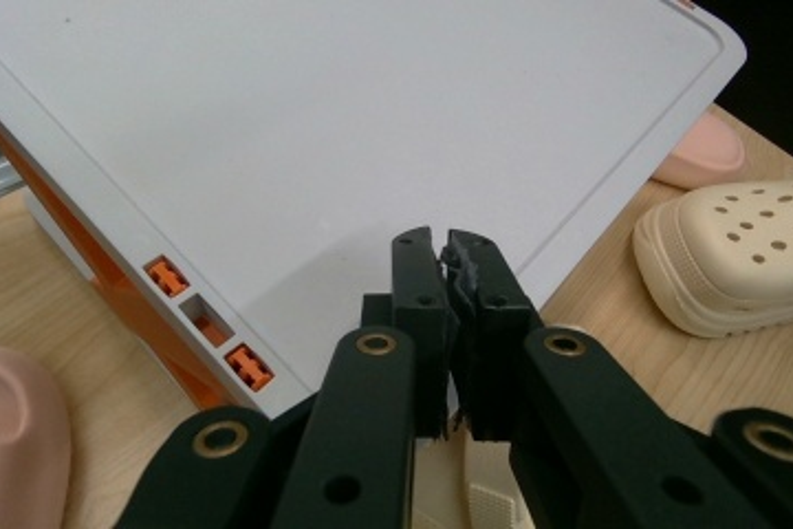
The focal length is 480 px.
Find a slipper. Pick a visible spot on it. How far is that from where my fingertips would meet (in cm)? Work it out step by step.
Where the fingertips would meet: pixel (434, 273), depth ~ 11.2 cm
Slipper: pixel (747, 247), depth ~ 29.3 cm
Forward = object depth - fingertip depth = 29.3 - 11.2 = 18.1 cm
Right of the fingertips ~ 21.0 cm
Down from the fingertips ~ -1.2 cm
Distance = sqrt(forward**2 + right**2 + down**2) = sqrt(18.1**2 + 21.0**2 + (-1.2)**2) = 27.7 cm
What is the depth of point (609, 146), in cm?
15.0
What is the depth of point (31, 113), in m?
0.112
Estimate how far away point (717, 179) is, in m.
0.395
